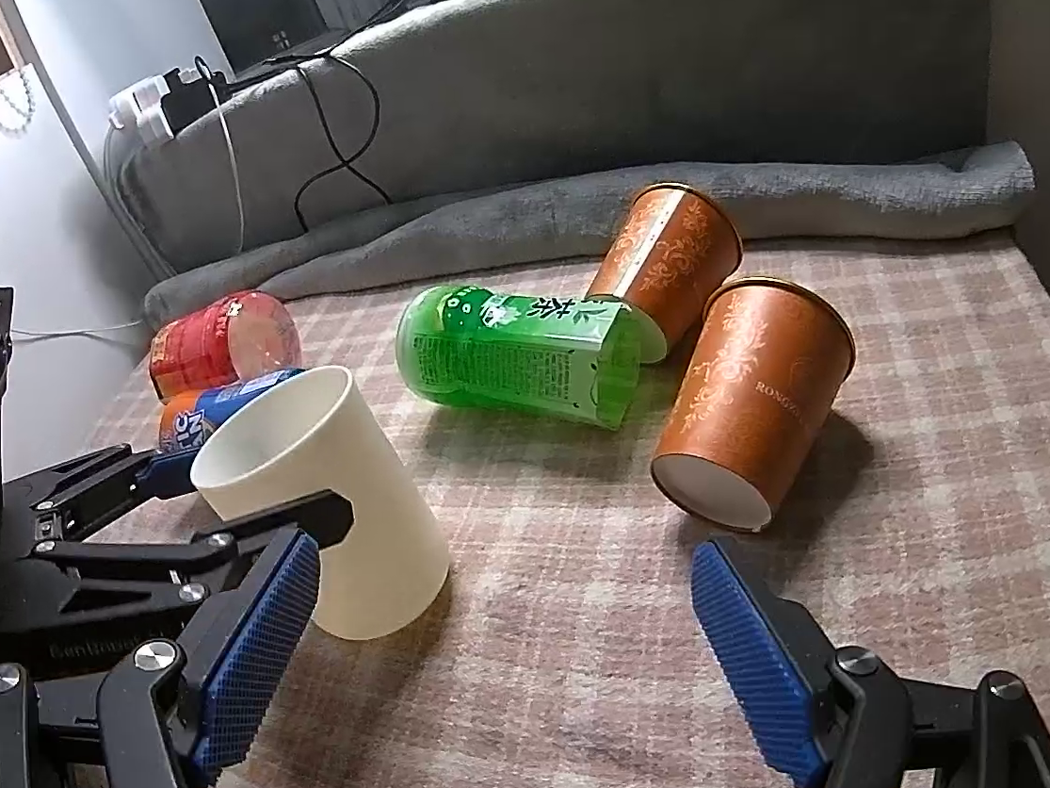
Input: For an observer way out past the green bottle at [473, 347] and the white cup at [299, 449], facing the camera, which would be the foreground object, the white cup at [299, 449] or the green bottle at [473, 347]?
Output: the green bottle
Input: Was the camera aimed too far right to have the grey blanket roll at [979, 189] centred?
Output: no
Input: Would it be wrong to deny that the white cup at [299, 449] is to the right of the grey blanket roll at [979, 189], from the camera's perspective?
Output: no
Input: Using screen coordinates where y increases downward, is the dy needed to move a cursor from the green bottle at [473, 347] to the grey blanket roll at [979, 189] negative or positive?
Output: negative
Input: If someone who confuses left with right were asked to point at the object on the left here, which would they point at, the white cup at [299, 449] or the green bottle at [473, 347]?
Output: the green bottle
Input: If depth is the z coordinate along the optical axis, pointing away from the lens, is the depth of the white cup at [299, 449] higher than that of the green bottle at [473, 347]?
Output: no
